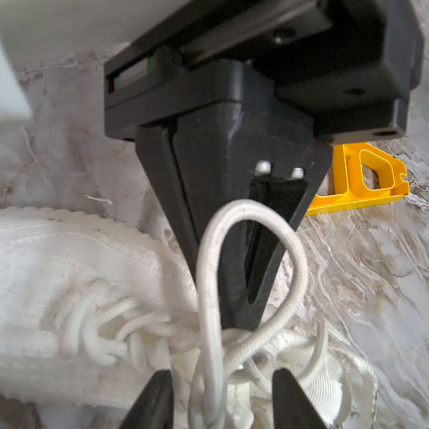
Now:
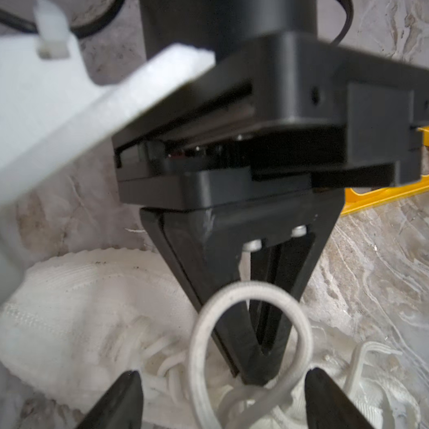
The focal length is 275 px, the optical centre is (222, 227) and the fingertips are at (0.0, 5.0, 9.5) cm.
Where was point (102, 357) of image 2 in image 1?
[44, 324]
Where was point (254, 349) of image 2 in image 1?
[241, 293]
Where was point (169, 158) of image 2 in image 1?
[185, 68]
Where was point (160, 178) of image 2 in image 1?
[177, 80]
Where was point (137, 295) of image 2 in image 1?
[96, 257]
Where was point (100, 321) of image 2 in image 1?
[46, 283]
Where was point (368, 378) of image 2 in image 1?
[334, 347]
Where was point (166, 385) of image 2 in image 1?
[126, 350]
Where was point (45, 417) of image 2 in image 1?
out of view
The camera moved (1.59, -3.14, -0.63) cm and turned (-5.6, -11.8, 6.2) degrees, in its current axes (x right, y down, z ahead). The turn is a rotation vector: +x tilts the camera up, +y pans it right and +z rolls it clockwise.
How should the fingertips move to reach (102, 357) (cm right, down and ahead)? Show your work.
Same point in image 1: (44, 324)
Lens distortion: small
Without the rotation = (44, 324) rotated by (5.6, 11.8, -6.2) degrees = (128, 300)
Shift in y = 300 - 357 = -57 px
Pixels from centre = 300 - 227 = 73 px
Depth = (focal length · move down - pixels from centre · move ahead) / shift = (275 · (-3.14) - 73 · (-0.63)) / (-57) = (-863.5 - (-45.99)) / (-57) = -817.51 / (-57) = 14.3 cm
Right of the camera ≈ -6.3 cm
Down from the camera ≈ 6.4 cm
From the fingertips = (right, down, depth) - fingertips = (-6.3, 6.4, 14.3) - (0.0, 5.0, 9.5) = (-6.3, 1.4, 4.8) cm
Between the fingers? no
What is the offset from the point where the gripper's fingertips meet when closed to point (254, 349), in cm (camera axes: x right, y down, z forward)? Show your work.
Same point in image 1: (241, 293)
Lens distortion: small
Without the rotation = (241, 293) rotated by (5.6, 11.8, -6.2) degrees = (304, 261)
Shift in y = 261 - 349 = -88 px
Pixels from centre = 261 - 227 = 34 px
Depth = (focal length · move down - pixels from centre · move ahead) / shift = (275 · (-3.14) - 34 · (-0.63)) / (-88) = (-863.5 - (-21.42)) / (-88) = -842.08 / (-88) = 9.6 cm
Right of the camera ≈ 1.1 cm
Down from the camera ≈ 4.0 cm
From the fingertips = (right, down, depth) - fingertips = (1.1, 4.0, 9.6) - (0.0, 5.0, 9.5) = (1.1, -1.0, 0.1) cm
Between the fingers? maybe
